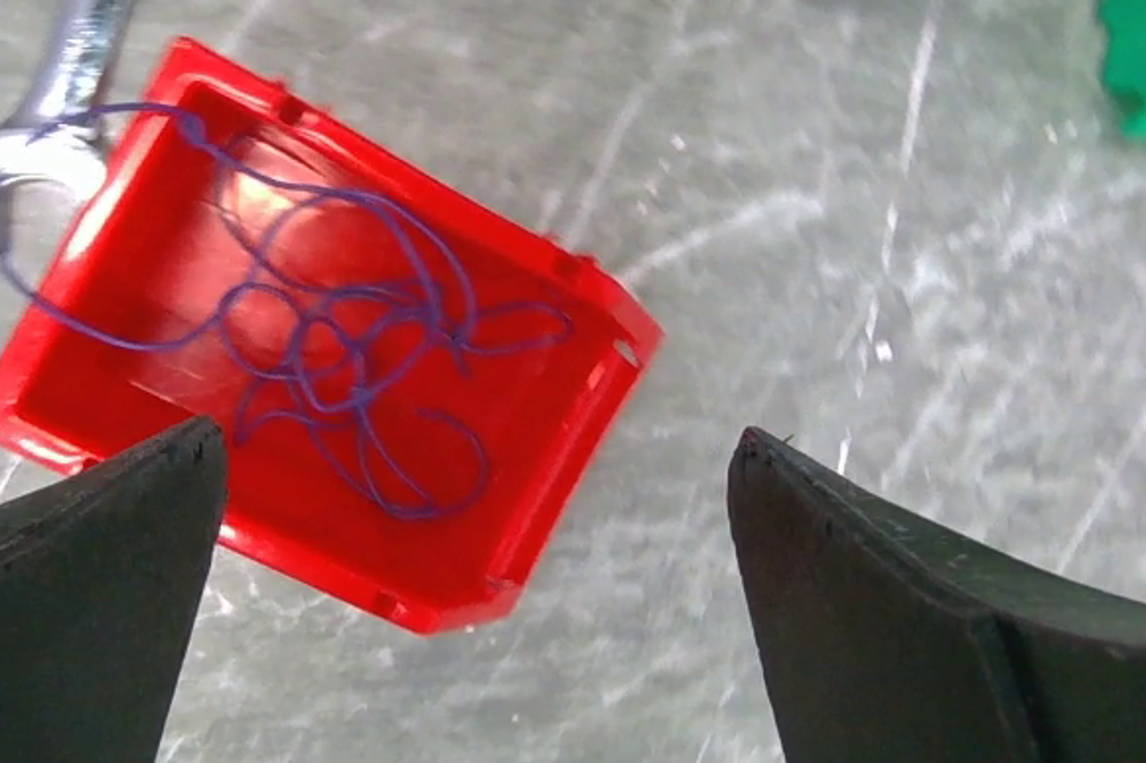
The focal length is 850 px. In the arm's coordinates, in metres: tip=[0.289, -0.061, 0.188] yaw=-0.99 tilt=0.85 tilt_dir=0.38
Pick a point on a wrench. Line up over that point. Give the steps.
Wrench: pixel (36, 150)
Going straight down, the gripper lands at: (390, 357)
Gap right in the picture ≈ -0.120 m
Gap up in the picture ≈ 0.070 m
Picture right, in the arm's axes = (cos(yaw), sin(yaw)) = (cos(-0.99), sin(-0.99)) = (0.549, -0.836)
Picture up, in the arm's axes = (-sin(yaw), cos(yaw)) = (0.836, 0.549)
Move = gap right · picture right + gap up · picture up = -0.120 · (0.549, -0.836) + 0.070 · (0.836, 0.549) = (-0.007, 0.139) m
Goal = tip + move = (0.289, -0.061) + (-0.007, 0.139) = (0.282, 0.078) m
Length of the move = √((-0.007)² + 0.139²) = 0.139 m
Lined up already (within 0.02 m)? 0.139 ≥ 0.02, so no
